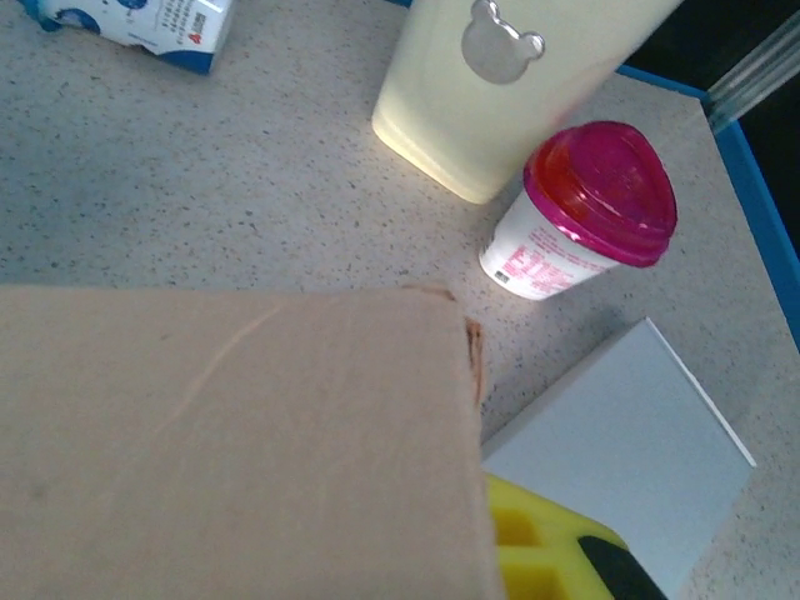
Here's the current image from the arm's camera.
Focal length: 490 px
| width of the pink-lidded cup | 107 mm |
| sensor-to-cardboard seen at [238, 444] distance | 58 mm |
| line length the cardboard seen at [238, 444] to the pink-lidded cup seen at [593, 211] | 253 mm |
